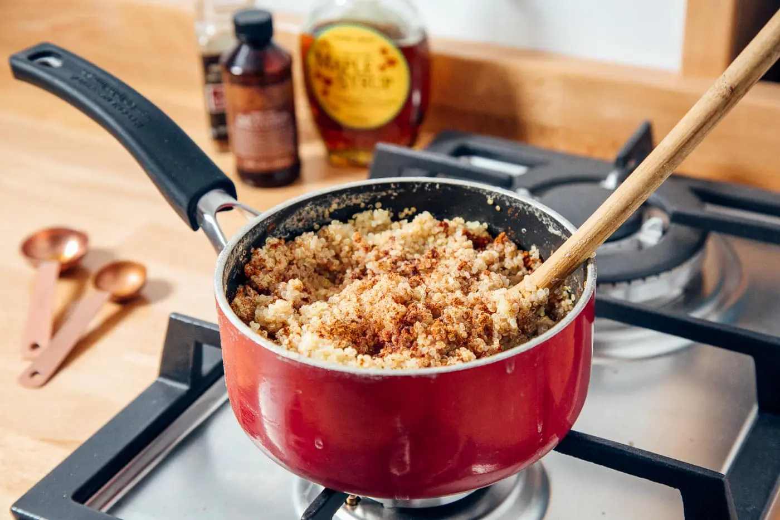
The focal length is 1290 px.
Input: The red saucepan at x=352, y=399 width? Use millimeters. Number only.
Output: 137
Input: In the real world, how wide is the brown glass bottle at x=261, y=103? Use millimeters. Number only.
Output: 43
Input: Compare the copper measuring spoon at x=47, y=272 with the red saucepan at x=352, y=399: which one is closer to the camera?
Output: red saucepan
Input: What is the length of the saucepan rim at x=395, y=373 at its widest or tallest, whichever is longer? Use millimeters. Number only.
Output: 157
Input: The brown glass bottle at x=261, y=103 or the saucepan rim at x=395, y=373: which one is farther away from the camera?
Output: brown glass bottle
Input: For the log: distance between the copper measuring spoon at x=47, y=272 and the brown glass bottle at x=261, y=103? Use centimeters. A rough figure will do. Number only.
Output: 17
